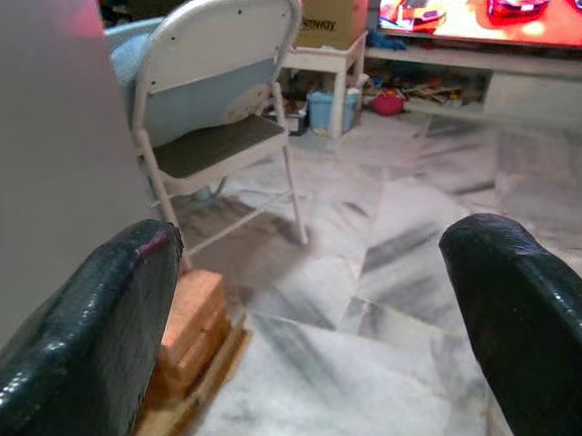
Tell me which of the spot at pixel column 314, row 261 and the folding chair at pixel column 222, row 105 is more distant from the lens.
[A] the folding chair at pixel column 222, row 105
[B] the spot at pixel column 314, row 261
B
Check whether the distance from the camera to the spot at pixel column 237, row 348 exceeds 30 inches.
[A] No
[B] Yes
B
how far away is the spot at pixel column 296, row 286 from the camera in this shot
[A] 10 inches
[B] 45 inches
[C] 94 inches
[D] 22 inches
B
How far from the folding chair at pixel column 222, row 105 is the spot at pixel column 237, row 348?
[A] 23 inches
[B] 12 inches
A
